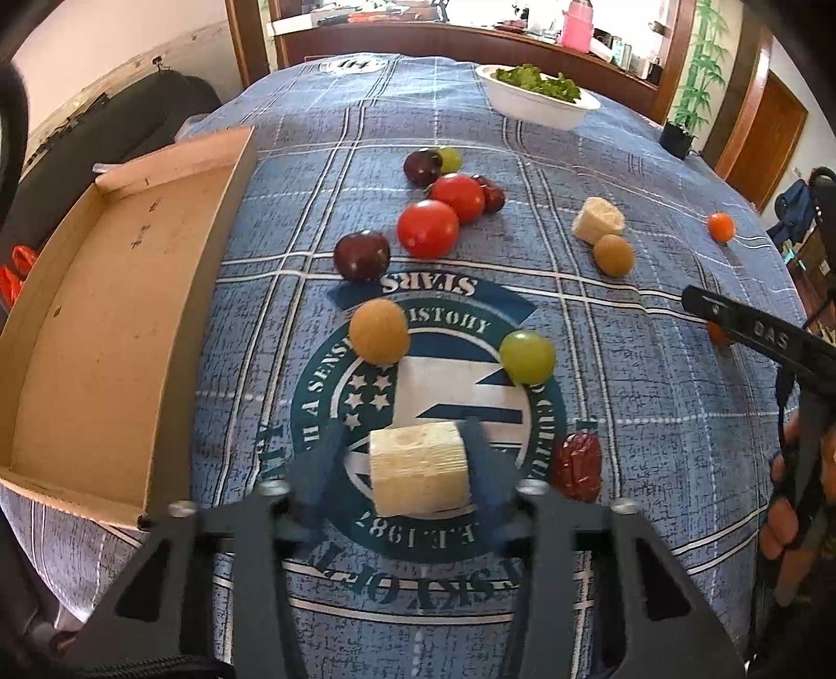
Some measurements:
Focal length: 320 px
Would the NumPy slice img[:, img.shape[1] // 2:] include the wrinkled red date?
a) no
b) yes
b) yes
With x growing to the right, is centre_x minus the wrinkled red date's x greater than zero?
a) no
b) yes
a) no
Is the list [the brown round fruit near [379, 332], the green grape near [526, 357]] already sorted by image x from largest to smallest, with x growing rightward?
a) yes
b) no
b) no
